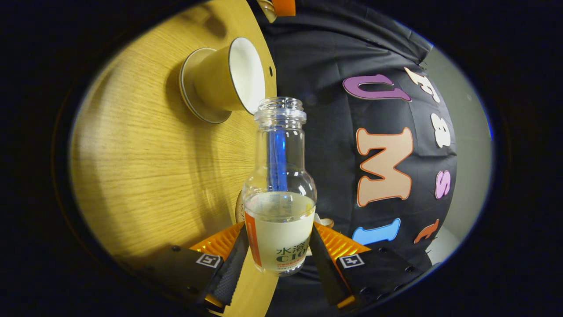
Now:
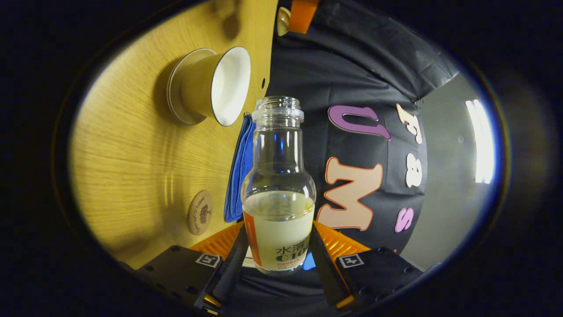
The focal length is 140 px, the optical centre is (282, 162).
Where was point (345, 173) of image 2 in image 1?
[376, 142]
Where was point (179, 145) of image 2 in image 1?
[211, 146]
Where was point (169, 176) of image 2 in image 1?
[210, 180]
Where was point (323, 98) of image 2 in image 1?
[333, 73]
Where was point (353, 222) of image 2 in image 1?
[394, 191]
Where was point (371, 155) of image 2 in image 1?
[397, 120]
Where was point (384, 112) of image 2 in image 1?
[396, 76]
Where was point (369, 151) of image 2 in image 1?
[394, 116]
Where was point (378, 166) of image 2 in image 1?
[406, 130]
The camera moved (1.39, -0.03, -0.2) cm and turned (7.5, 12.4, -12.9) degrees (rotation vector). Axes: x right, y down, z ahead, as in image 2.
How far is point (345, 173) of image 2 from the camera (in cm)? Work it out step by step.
In image 1: (376, 142)
Lens distortion: too large to triangulate
Depth ≈ 59.0 cm
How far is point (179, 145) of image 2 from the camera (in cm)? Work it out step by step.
In image 1: (211, 146)
Lens distortion: too large to triangulate
Depth ≈ 13.7 cm
